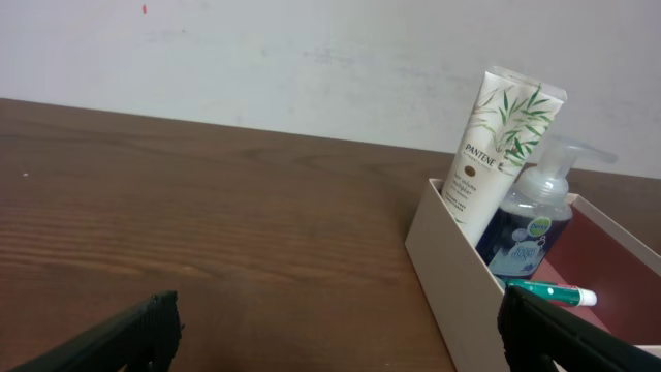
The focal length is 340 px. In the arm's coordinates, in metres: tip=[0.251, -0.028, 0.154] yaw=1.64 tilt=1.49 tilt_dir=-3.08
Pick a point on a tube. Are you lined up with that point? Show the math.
Tube: at (520, 102)
Where the gripper would land if lowered vertically: below the picture
Offset right in the picture ≈ 0.144 m
Offset up in the picture ≈ 0.195 m
Picture right, in the arm's axes = (cos(yaw), sin(yaw)) = (cos(1.64), sin(1.64)) = (-0.069, 0.998)
Picture up, in the arm's axes = (-sin(yaw), cos(yaw)) = (-0.998, -0.069)
Move = offset right × picture right + offset up × picture up = 0.144 × (-0.069, 0.998) + 0.195 × (-0.998, -0.069) = (-0.205, 0.130) m
New position = tip + move = (0.251, -0.028) + (-0.205, 0.130) = (0.046, 0.102) m
Distance to move = √((-0.205)² + 0.130²) = 0.243 m
Lined up (within 0.02 m)? 0.243 ≥ 0.02, so no
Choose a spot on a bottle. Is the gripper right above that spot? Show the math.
Bottle: at (531, 218)
Where the gripper would land if lowered vertically: below the picture
Offset right in the picture ≈ 0.208 m
Offset up in the picture ≈ 0.194 m
Picture right, in the arm's axes = (cos(yaw), sin(yaw)) = (cos(1.64), sin(1.64)) = (-0.069, 0.998)
Picture up, in the arm's axes = (-sin(yaw), cos(yaw)) = (-0.998, -0.069)
Move = offset right × picture right + offset up × picture up = 0.208 × (-0.069, 0.998) + 0.194 × (-0.998, -0.069) = (-0.208, 0.194) m
New position = tip + move = (0.251, -0.028) + (-0.208, 0.194) = (0.043, 0.166) m
Distance to move = √((-0.208)² + 0.194²) = 0.284 m
Lined up (within 0.02 m)? 0.284 ≥ 0.02, so no
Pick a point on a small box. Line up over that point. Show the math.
Small box: at (600, 259)
Where the gripper would land if lowered vertically: below the picture
Offset right in the picture ≈ 0.308 m
Offset up in the picture ≈ 0.197 m
Picture right, in the arm's axes = (cos(yaw), sin(yaw)) = (cos(1.64), sin(1.64)) = (-0.069, 0.998)
Picture up, in the arm's axes = (-sin(yaw), cos(yaw)) = (-0.998, -0.069)
Move = offset right × picture right + offset up × picture up = 0.308 × (-0.069, 0.998) + 0.197 × (-0.998, -0.069) = (-0.218, 0.294) m
New position = tip + move = (0.251, -0.028) + (-0.218, 0.294) = (0.033, 0.266) m
Distance to move = √((-0.218)² + 0.294²) = 0.366 m
Lined up before moving (within 0.02 m)? 0.366 ≥ 0.02, so no
